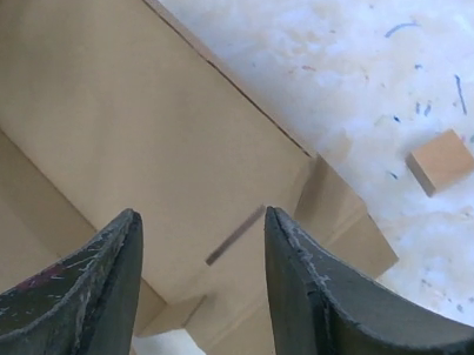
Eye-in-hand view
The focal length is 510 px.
<question>To tow the box @ (79, 118) further from the centre of the photo, which side of it should the rope be tied to, right or left?
1) left
2) right</question>
<answer>1</answer>
<question>To slide the box @ (79, 118) to the horizontal centre of the photo, which way should it move, left or right?
1) right
2) left</question>
<answer>1</answer>
